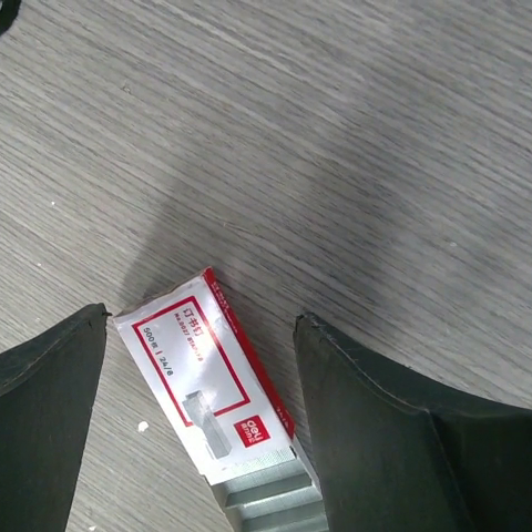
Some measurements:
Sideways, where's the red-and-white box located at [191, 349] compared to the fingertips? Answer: 0.1 inches to the left
